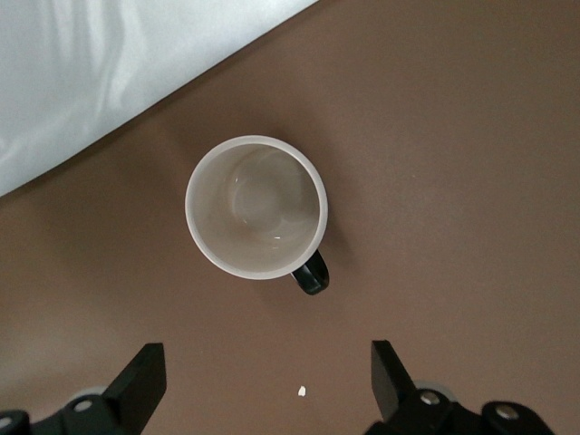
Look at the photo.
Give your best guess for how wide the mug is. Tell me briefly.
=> For the mug, the width is 0.097 m.
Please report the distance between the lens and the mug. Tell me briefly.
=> The depth of the mug is 0.318 m.
